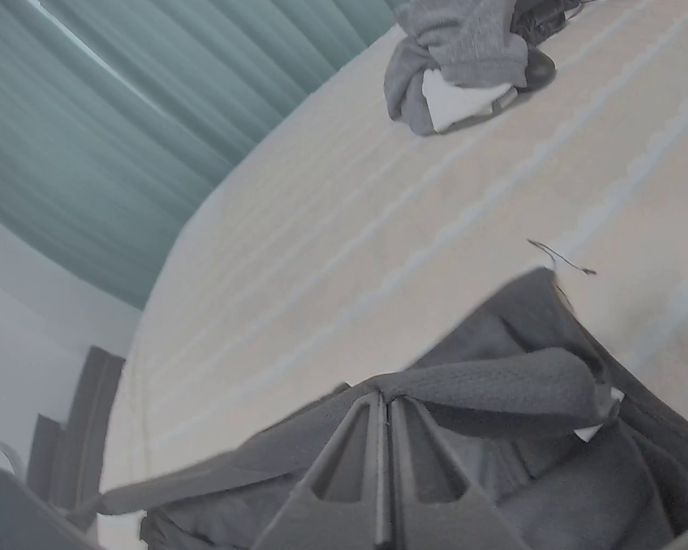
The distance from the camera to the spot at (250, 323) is 375 mm.
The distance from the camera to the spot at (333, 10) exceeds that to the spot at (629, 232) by 901 mm.
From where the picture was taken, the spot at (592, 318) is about 118 mm away.
